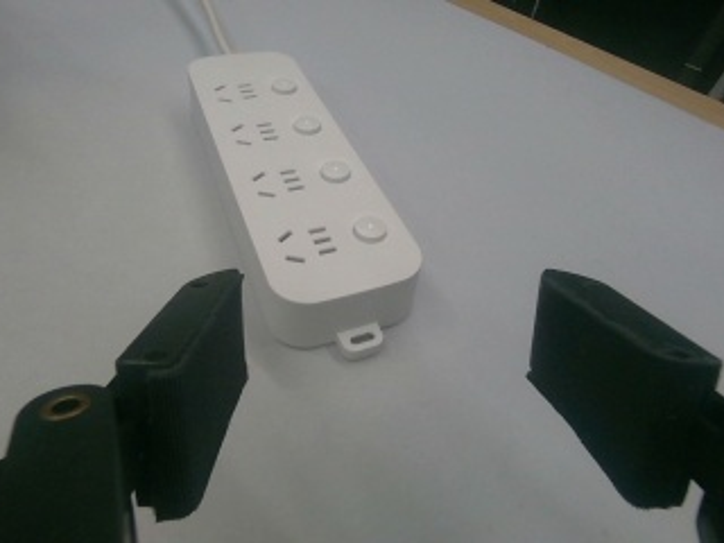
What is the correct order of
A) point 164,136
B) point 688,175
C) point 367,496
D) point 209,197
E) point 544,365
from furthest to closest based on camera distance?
1. point 688,175
2. point 164,136
3. point 209,197
4. point 367,496
5. point 544,365

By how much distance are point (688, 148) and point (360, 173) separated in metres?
0.262

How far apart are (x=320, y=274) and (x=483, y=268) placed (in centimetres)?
9.7

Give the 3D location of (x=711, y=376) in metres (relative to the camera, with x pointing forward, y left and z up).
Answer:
(0.071, -0.049, -0.015)

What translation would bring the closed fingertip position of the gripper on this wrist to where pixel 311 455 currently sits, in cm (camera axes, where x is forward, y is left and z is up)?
(6.5, 2.1, -6.1)

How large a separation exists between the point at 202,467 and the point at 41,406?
0.083ft

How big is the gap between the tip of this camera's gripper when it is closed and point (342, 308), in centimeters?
8.2

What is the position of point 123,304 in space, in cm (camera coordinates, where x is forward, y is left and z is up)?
(21.0, 10.5, -1.4)

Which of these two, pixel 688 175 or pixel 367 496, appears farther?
pixel 688 175

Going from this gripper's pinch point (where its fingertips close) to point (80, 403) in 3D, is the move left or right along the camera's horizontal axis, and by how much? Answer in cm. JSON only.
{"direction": "left", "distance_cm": 4.1}

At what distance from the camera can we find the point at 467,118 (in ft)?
1.136

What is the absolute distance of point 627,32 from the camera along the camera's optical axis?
1.463m

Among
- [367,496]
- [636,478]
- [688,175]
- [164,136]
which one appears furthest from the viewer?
[688,175]

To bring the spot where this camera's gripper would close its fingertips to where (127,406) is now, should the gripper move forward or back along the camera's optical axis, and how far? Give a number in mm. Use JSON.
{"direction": "back", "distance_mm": 45}

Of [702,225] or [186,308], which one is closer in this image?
[186,308]

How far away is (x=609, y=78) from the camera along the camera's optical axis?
41.7 centimetres

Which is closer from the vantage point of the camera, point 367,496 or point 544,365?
point 544,365

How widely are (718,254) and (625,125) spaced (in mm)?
129

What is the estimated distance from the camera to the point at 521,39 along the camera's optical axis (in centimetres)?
44.9

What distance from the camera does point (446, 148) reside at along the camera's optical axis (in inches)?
12.58

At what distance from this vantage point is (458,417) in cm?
19.6

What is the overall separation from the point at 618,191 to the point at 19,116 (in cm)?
37.1

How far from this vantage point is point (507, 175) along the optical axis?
30.8 cm

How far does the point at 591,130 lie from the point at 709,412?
329 mm

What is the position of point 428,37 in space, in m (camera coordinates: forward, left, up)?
(0.429, -0.057, 0.203)

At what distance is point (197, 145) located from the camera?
28.9 cm

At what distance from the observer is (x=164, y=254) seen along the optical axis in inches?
9.10
